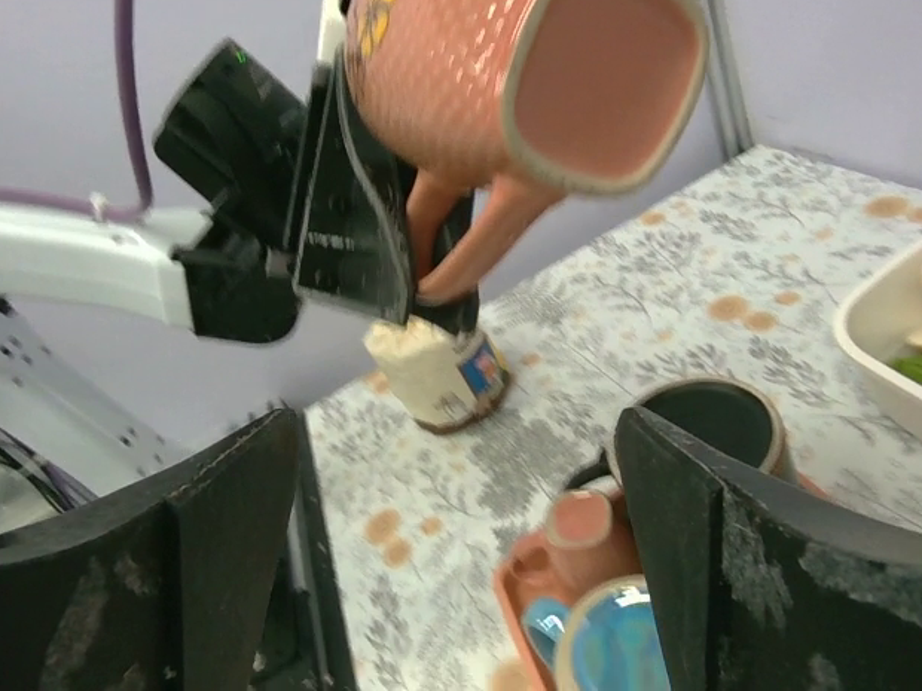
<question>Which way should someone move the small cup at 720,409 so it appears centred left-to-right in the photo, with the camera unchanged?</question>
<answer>left</answer>
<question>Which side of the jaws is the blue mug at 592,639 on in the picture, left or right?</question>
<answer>right</answer>
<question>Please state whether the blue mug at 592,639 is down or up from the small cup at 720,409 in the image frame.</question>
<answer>down</answer>
